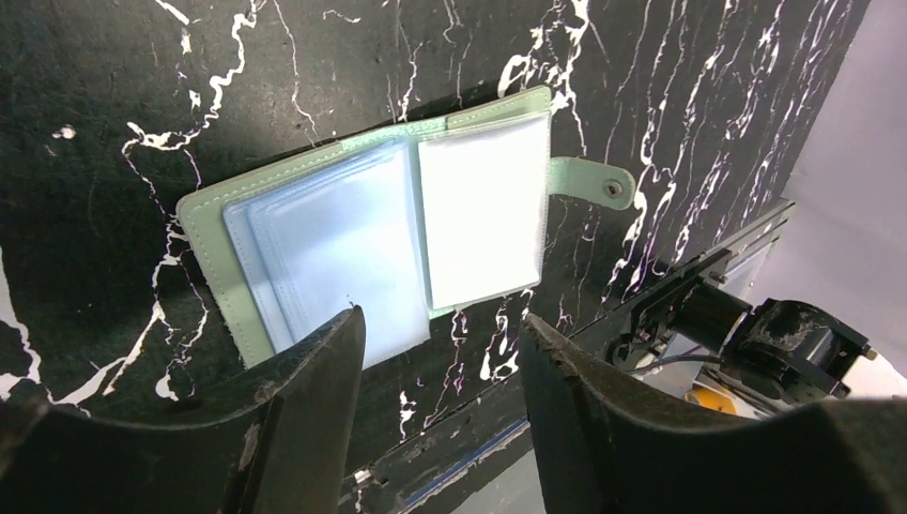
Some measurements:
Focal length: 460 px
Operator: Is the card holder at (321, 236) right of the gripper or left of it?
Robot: left
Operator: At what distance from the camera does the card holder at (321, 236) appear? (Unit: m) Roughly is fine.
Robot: ~0.17 metres
